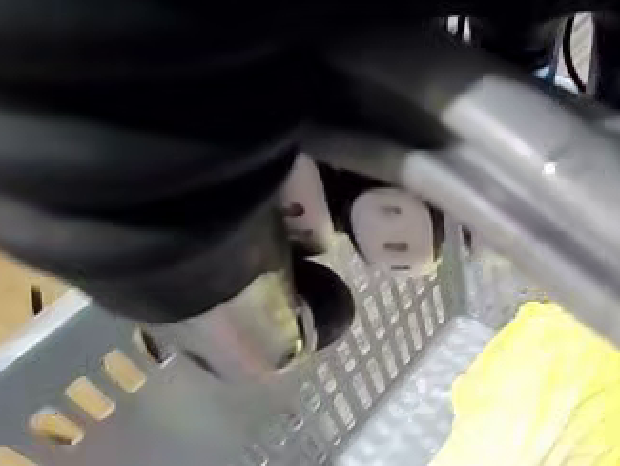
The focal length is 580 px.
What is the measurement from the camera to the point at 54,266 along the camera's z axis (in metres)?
0.074

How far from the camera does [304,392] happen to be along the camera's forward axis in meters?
0.301

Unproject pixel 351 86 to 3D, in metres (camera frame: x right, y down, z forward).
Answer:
(0.006, -0.018, 0.075)

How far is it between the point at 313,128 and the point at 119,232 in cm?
2.7

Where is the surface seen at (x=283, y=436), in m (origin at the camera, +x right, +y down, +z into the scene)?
(-0.014, 0.108, 0.303)

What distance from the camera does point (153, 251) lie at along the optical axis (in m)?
0.072

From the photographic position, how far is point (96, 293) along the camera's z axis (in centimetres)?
7.9

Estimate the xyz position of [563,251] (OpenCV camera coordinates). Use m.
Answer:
(0.032, 0.002, 0.069)

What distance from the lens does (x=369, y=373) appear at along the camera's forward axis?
33.7cm

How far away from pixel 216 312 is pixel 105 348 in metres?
0.157

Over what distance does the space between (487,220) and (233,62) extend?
0.038 metres

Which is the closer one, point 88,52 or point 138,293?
point 88,52

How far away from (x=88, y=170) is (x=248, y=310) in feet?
0.111

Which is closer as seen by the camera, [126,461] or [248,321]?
[248,321]

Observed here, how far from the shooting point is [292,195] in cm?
9.4

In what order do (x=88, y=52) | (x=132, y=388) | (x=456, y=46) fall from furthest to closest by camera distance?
1. (x=132, y=388)
2. (x=456, y=46)
3. (x=88, y=52)

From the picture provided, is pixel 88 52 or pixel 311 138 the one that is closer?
pixel 88 52

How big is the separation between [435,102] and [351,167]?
0.018m

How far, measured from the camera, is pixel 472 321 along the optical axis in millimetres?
376

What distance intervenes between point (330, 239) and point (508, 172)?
0.039 meters

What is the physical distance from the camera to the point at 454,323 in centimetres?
37.2

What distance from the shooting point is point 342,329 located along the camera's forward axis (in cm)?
11.7

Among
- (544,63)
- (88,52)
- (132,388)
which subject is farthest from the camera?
(132,388)
